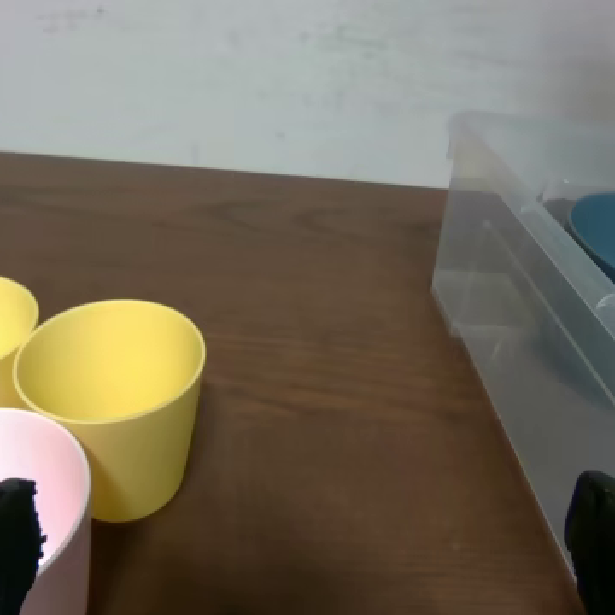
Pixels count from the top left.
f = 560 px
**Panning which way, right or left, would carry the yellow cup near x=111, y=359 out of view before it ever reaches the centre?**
right

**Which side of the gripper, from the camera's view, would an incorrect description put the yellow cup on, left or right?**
right

